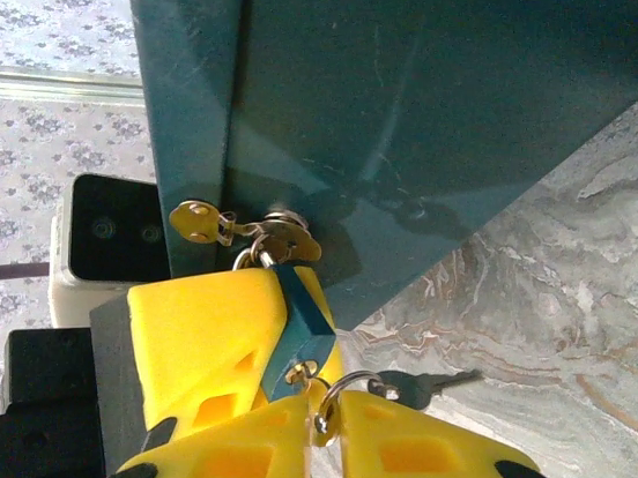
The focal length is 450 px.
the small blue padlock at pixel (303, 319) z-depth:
9.8 cm
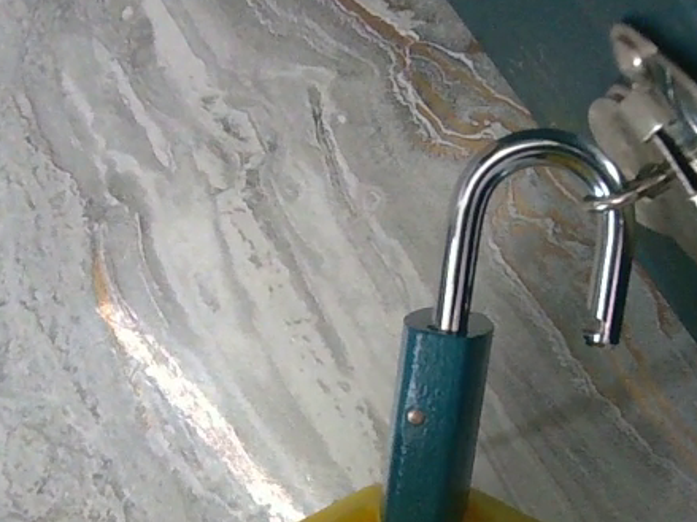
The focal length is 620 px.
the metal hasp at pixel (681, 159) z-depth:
5.4 cm
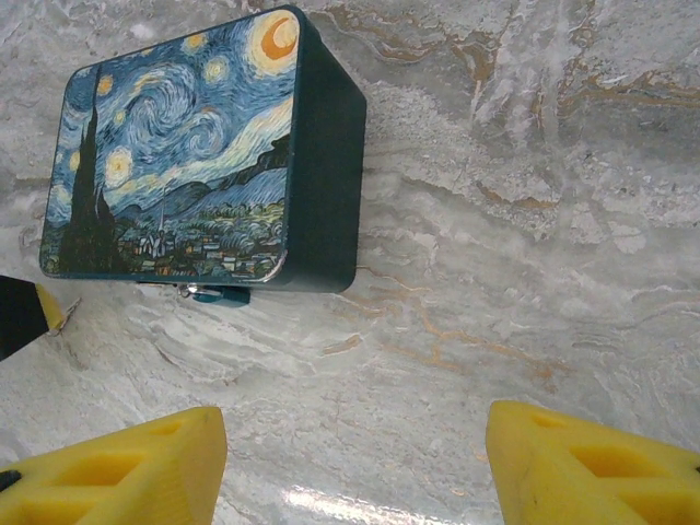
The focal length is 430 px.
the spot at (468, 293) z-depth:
21.3 cm
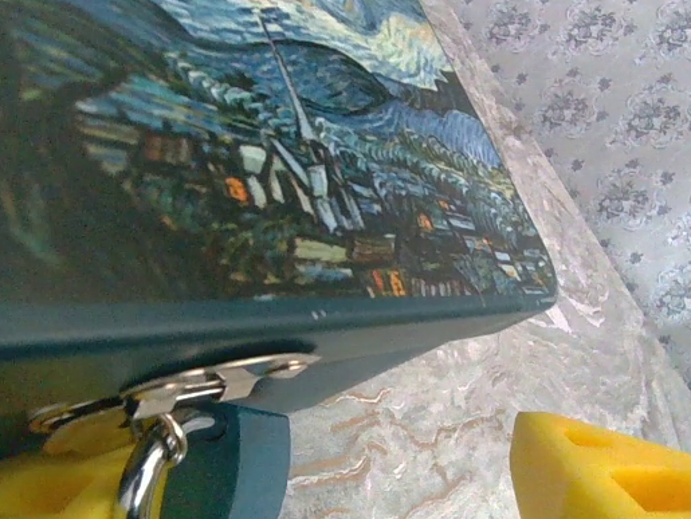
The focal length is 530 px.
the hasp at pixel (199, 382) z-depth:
6.5 cm
